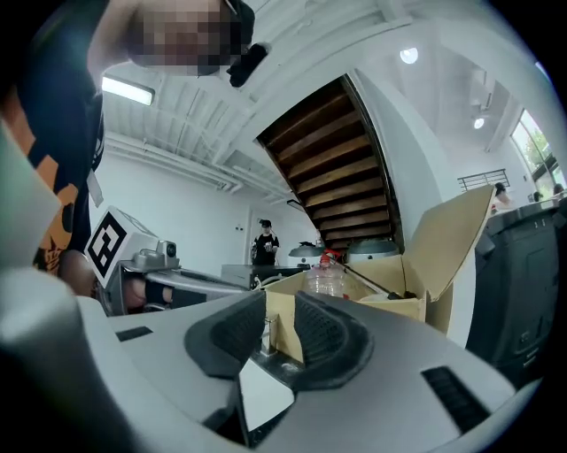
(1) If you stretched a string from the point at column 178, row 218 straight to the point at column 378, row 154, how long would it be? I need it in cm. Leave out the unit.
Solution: 312.2
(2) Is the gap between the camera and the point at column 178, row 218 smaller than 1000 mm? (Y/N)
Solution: N
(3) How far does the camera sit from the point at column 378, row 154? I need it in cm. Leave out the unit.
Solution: 123.7
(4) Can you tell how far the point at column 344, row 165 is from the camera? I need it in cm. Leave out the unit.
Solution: 163.0
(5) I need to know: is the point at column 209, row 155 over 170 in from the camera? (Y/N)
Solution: N
